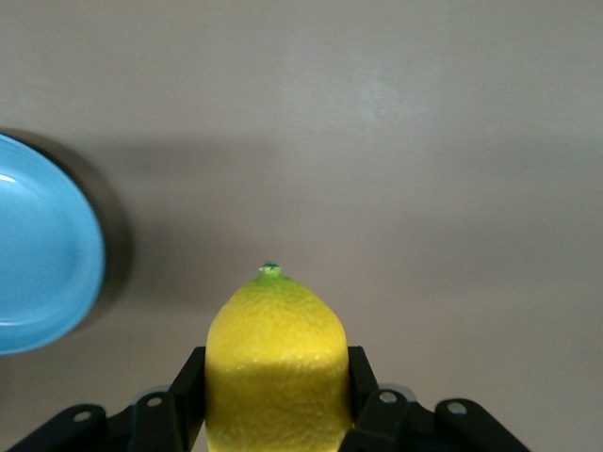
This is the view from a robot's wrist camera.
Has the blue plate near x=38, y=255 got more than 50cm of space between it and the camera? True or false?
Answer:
False
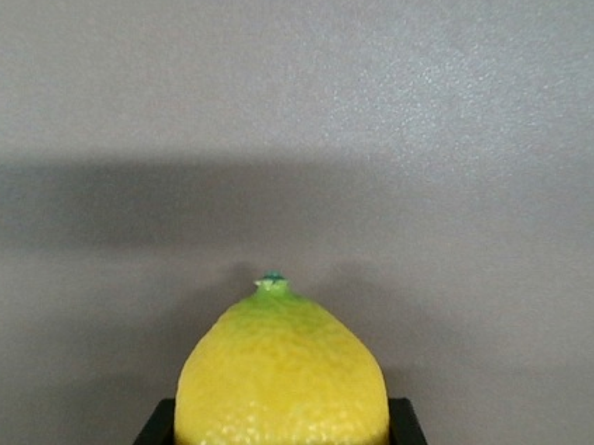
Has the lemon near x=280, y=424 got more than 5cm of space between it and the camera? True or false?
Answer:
True
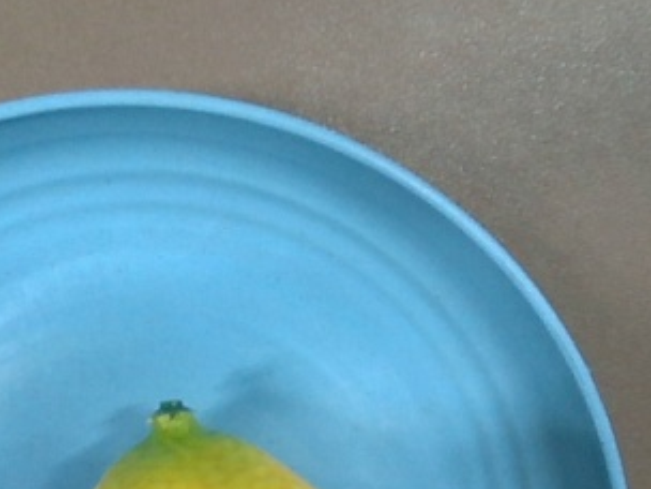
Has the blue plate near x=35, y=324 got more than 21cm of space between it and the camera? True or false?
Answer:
False
